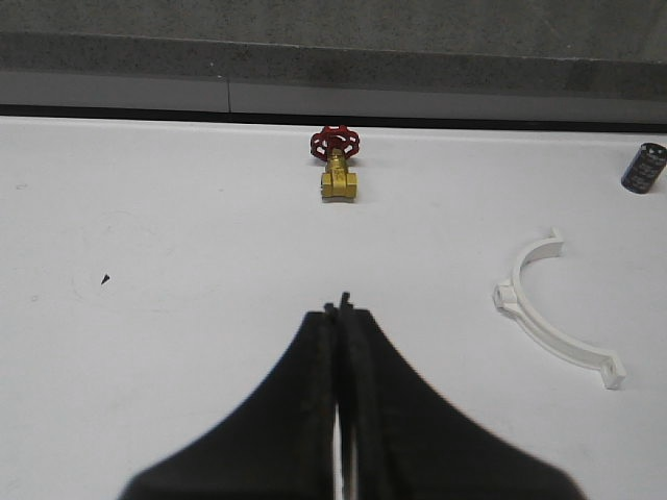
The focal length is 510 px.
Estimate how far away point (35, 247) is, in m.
0.436
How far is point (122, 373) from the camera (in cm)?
35.9
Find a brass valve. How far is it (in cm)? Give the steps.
Position in the image: (335, 145)
Opposite edges: (332, 198), (335, 127)
Size in the image = sqrt((335 - 332)**2 + (198 - 127)**2) = 71 px
Actual size ~ 7.4 cm
Distance = focal length * actual size / size in the image = 510 * 7.4 / 71 = 53.2 cm
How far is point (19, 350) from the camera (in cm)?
36.7
